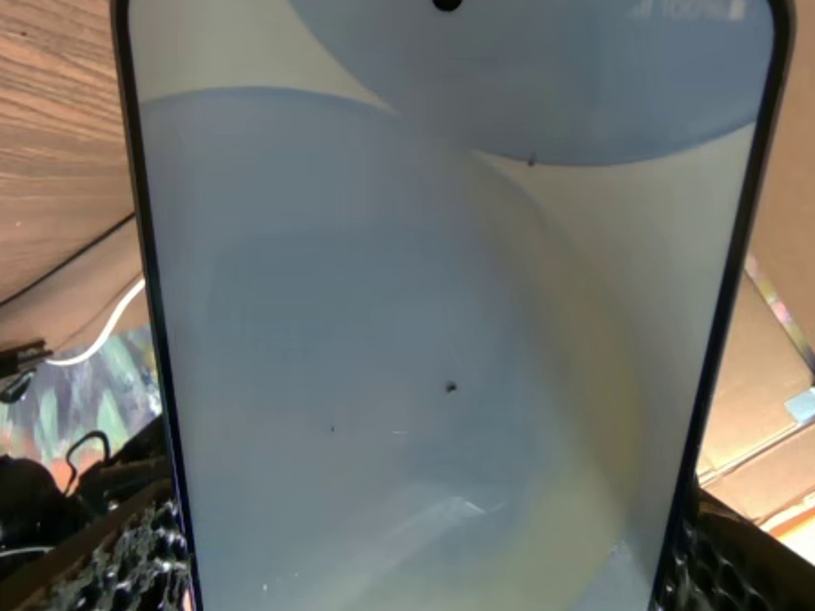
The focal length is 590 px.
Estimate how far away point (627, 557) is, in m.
0.09
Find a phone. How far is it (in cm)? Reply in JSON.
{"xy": [449, 155], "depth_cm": 6.9}
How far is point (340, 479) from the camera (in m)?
0.08
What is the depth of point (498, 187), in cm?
7.0
